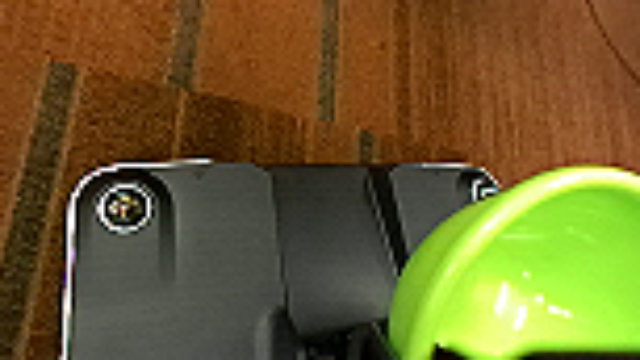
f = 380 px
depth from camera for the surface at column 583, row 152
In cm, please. 129.8 centimeters
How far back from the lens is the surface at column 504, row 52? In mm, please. 1219 millimeters
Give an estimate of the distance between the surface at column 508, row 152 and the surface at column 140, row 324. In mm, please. 1072 millimeters
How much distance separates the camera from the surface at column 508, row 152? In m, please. 1.128 meters
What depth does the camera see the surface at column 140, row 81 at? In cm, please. 70.5 centimeters
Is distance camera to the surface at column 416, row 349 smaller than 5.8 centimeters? no
